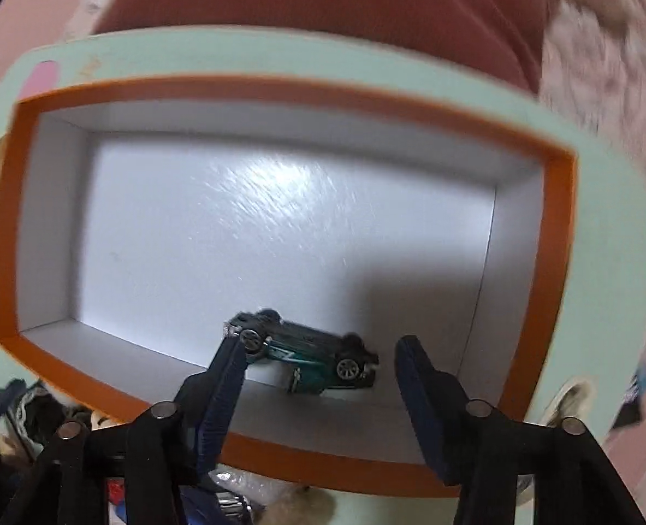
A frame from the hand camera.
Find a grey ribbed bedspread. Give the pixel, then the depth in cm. not in this picture
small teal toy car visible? yes
